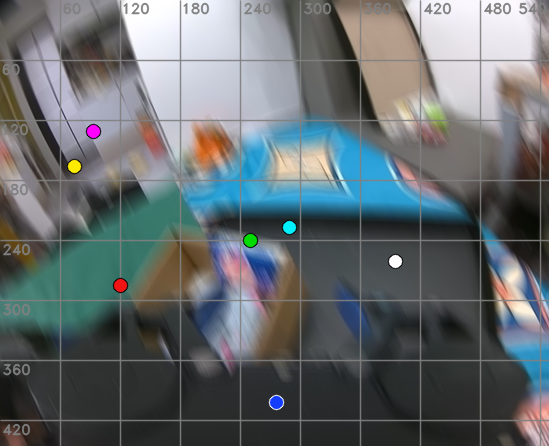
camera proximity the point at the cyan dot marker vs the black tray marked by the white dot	The black tray marked by the white dot
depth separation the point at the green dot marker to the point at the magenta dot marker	1477mm
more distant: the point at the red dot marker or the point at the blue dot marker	The point at the red dot marker
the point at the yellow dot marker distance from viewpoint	2206mm
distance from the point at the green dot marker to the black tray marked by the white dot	209mm
